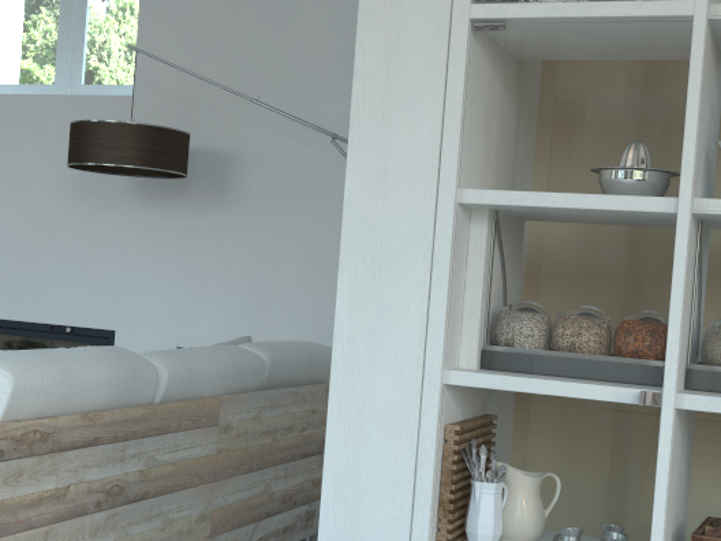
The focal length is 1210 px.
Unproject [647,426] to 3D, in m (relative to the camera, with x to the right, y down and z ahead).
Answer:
(0.51, 0.28, 2.15)

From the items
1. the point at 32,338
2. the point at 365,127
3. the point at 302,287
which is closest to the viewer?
the point at 365,127

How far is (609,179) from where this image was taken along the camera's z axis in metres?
2.20

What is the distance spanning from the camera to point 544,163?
2239 millimetres

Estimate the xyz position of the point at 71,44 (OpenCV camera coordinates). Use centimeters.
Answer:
(-137, -107, 573)

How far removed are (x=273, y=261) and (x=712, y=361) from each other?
9.92 ft

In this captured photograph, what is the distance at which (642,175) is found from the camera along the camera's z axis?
7.14 feet

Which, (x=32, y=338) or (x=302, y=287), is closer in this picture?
(x=302, y=287)

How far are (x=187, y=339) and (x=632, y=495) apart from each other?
319 cm

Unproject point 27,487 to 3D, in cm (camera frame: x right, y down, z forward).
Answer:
(-79, 51, 284)

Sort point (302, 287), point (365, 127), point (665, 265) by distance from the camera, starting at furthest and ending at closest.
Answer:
point (302, 287), point (365, 127), point (665, 265)

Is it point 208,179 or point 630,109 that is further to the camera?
point 208,179

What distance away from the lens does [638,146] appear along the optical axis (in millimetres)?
2180

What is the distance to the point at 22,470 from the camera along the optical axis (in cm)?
281

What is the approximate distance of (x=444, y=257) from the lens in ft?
7.49

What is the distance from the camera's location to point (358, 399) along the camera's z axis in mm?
2333

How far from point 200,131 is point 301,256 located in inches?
27.9

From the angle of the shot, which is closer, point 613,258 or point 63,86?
point 613,258

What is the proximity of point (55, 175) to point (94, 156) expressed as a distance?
35.0 inches

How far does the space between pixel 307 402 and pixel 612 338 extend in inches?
92.1

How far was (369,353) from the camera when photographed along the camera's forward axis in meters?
2.33

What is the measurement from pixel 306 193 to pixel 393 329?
268 centimetres

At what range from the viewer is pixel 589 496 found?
2.18 metres
